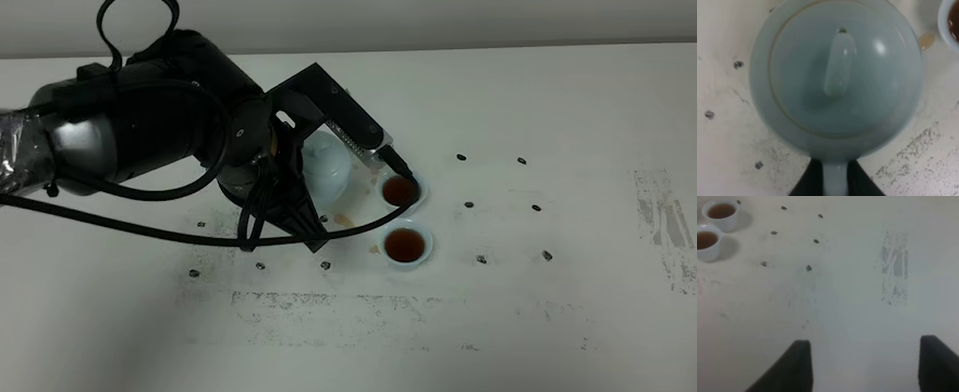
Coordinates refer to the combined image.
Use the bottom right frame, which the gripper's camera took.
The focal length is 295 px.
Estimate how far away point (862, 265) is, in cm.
49.0
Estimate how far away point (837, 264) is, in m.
0.486
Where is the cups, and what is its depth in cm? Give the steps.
Pixel: (721, 211)
Endpoints: (720, 200), (720, 229)
Size in pixels = 229 - 200 = 29 px
Physical size: about 5.1 cm
Distance from the camera = focal length * physical size / size in pixels = 295 * 5.1 / 29 = 51.9 cm
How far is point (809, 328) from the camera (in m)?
0.406
